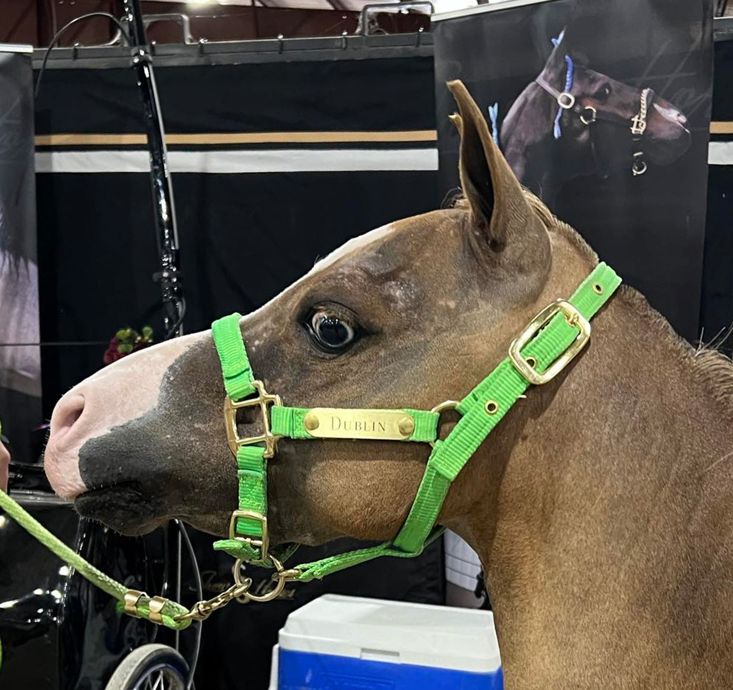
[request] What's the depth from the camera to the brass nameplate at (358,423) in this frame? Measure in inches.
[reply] Approx. 40.0 inches.
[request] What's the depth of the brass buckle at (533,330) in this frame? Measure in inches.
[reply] Approx. 39.5 inches.
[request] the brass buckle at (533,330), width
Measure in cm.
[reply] Approx. 4.5 centimeters.
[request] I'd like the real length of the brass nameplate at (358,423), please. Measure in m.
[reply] Approx. 0.092 meters.
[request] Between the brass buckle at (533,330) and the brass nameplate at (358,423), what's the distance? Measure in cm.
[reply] Approx. 16.2 centimeters.
